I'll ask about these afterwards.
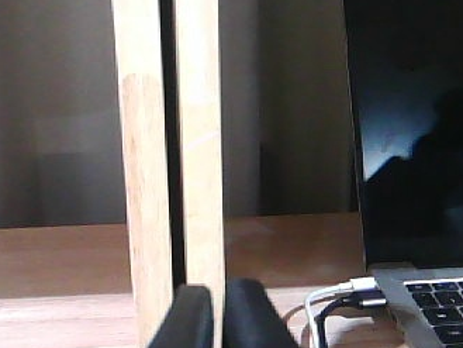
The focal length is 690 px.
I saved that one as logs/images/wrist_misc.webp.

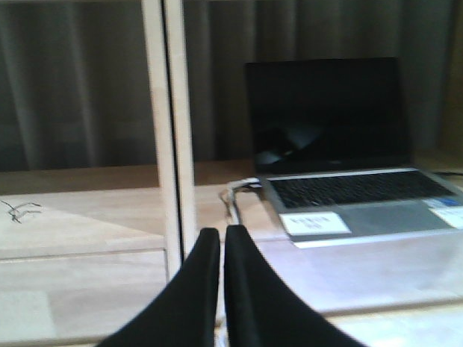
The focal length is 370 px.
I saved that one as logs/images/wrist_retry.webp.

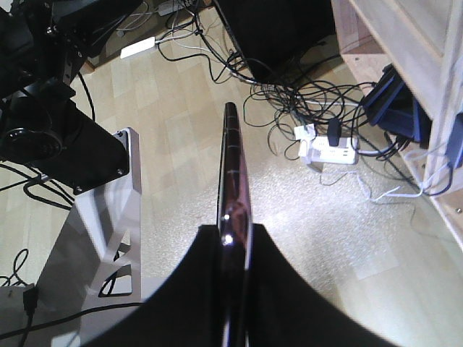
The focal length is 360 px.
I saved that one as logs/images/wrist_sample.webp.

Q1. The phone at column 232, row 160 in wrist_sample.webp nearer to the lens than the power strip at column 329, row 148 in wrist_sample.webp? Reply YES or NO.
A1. YES

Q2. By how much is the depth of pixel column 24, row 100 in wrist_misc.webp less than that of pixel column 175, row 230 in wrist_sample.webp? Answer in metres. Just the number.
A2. 0.747

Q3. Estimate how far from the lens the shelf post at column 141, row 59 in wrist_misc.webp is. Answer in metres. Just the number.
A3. 0.273

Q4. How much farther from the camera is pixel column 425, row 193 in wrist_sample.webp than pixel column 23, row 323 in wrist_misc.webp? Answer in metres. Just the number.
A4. 0.624

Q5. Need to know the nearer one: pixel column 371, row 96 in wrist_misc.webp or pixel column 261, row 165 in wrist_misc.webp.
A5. pixel column 371, row 96 in wrist_misc.webp

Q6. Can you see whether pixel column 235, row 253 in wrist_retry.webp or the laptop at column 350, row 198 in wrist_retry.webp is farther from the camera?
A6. laptop at column 350, row 198 in wrist_retry.webp

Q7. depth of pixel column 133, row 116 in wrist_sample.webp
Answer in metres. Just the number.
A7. 1.818

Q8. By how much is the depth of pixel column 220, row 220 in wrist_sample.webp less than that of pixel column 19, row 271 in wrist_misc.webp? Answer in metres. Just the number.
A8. 0.442

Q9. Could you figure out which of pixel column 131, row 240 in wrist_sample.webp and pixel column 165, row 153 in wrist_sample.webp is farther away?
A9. pixel column 165, row 153 in wrist_sample.webp

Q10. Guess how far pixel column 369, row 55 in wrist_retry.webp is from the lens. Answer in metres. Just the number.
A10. 0.785

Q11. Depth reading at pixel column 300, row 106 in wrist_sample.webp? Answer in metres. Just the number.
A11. 1.433

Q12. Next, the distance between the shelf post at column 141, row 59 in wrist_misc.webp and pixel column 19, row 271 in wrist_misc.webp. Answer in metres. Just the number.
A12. 0.323

